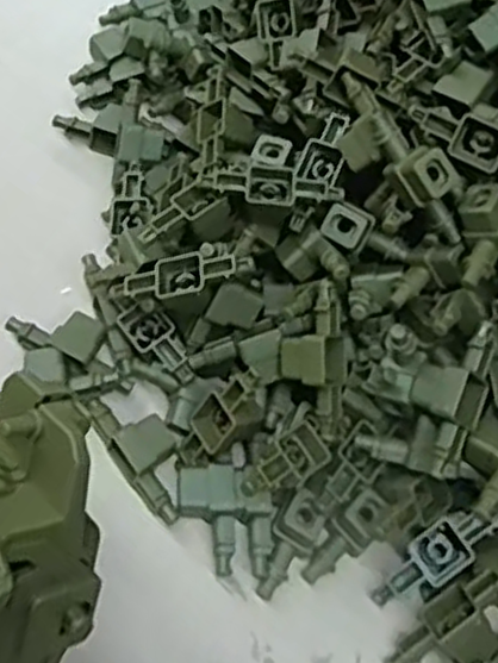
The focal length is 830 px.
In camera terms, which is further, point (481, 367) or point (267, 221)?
point (267, 221)

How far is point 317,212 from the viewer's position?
0.392 meters

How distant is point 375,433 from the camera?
0.397m

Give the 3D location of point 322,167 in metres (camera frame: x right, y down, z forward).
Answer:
(0.036, -0.082, 0.407)

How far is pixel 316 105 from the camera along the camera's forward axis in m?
0.402

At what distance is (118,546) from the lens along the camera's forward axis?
0.388 m

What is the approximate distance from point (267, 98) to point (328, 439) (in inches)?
6.87

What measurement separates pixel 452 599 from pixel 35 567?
0.728ft

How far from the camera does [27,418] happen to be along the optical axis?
238 millimetres

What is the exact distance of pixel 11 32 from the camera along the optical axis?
498mm

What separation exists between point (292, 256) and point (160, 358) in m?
0.079

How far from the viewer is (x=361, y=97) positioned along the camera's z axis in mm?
383

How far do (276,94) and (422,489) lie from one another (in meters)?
0.203

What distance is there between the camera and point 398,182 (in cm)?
37.3

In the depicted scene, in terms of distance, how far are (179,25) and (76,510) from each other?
13.04 inches

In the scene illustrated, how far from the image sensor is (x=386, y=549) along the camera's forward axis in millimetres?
409

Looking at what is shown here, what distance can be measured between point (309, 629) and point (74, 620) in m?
0.168

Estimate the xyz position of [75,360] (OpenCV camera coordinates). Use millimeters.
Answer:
(-83, 12, 403)

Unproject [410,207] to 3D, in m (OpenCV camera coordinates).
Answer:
(0.073, -0.057, 0.378)
